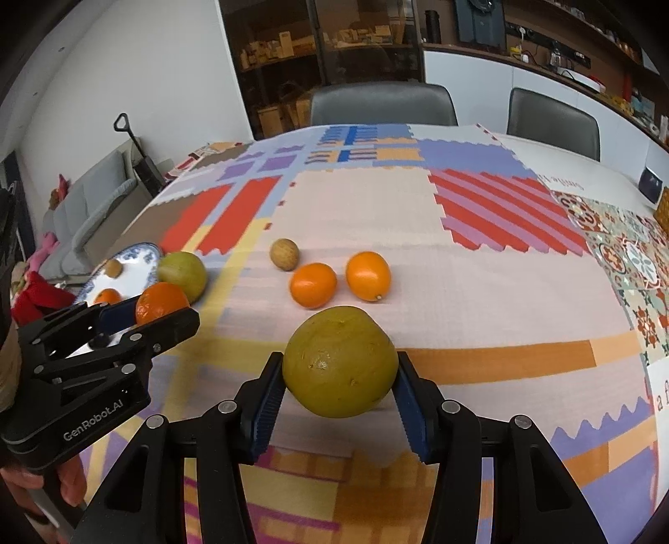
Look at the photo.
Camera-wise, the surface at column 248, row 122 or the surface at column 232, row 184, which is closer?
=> The surface at column 232, row 184
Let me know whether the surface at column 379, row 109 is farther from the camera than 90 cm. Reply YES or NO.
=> NO
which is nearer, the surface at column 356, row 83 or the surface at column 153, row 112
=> The surface at column 356, row 83
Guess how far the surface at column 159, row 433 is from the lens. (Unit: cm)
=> 5.4 cm
